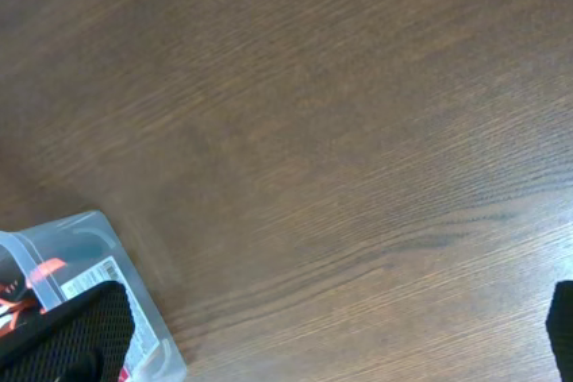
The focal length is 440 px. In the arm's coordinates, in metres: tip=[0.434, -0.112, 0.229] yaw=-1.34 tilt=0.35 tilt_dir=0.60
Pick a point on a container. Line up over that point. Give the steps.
Container: at (27, 244)
Where the gripper would land: (375, 156)
Offset right in the image ≈ -0.211 m
Offset up in the image ≈ -0.049 m
Image right, in the arm's axes = (cos(yaw), sin(yaw)) = (cos(-1.34), sin(-1.34)) = (0.229, -0.973)
Image up, in the arm's axes = (-sin(yaw), cos(yaw)) = (0.973, 0.229)
Move = offset right × image right + offset up × image up = -0.211 × (0.229, -0.973) + (-0.049) × (0.973, 0.229) = (-0.096, 0.194) m
Goal = tip + move = (0.434, -0.112) + (-0.096, 0.194) = (0.338, 0.082) m
Length of the move = √((-0.096)² + 0.194²) = 0.216 m
Lined up already (within 0.02 m)? 0.216 ≥ 0.02, so no
